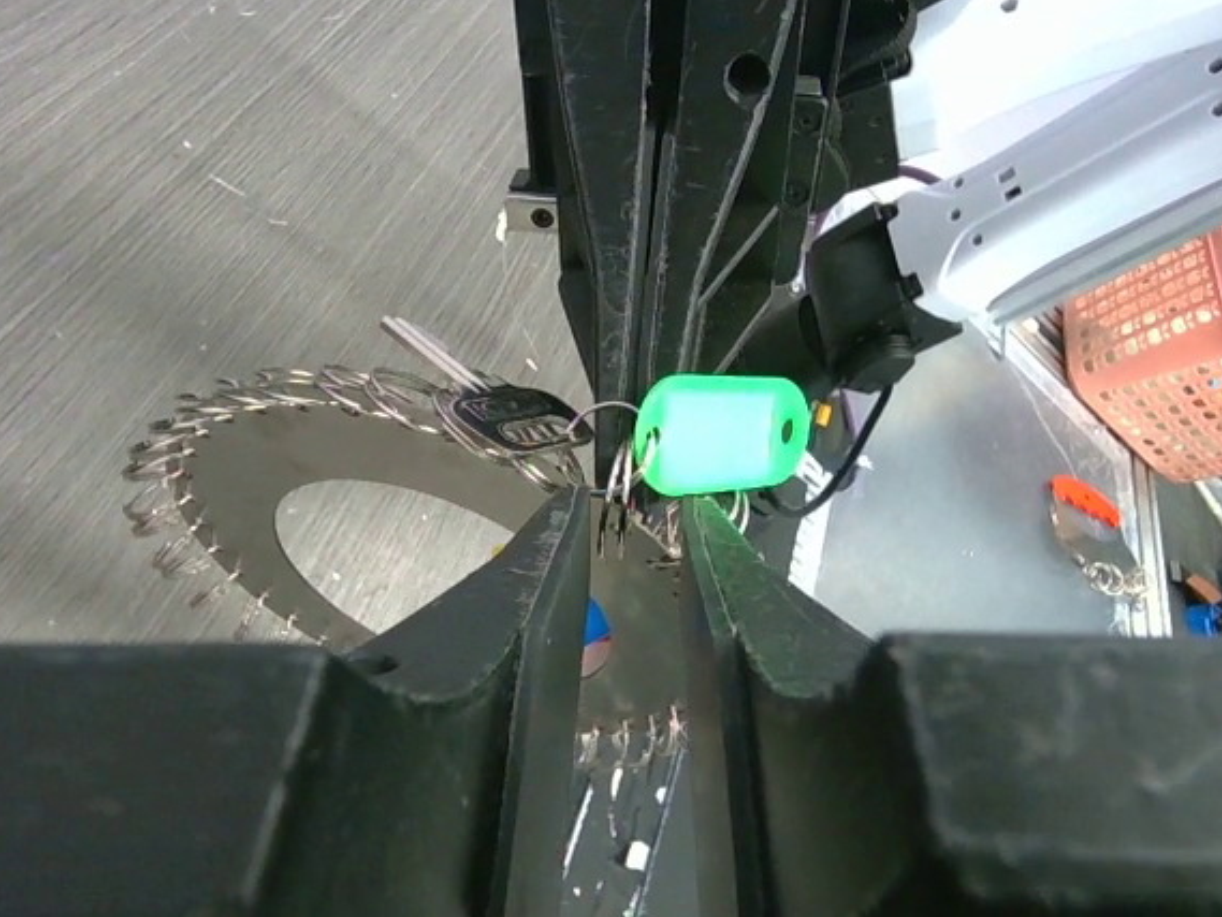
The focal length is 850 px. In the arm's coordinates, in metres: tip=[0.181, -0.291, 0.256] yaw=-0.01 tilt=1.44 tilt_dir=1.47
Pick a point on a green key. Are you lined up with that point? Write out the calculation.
Green key: pixel (711, 432)
Where the gripper would land if lowered straight down: (270, 712)
Offset right in the picture ≈ 0.008 m
Offset up in the picture ≈ 0.010 m
Picture right, in the arm's axes = (cos(yaw), sin(yaw)) = (cos(-0.01), sin(-0.01)) = (1.000, -0.010)
Picture up, in the arm's axes = (-sin(yaw), cos(yaw)) = (0.010, 1.000)
Move = offset right × picture right + offset up × picture up = 0.008 × (1.000, -0.010) + 0.010 × (0.010, 1.000) = (0.008, 0.010) m
Goal = tip + move = (0.181, -0.291) + (0.008, 0.010) = (0.189, -0.281) m
Distance to move = √(0.008² + 0.010²) = 0.013 m
Lined up (within 0.02 m)? 0.013 < 0.02, so yes
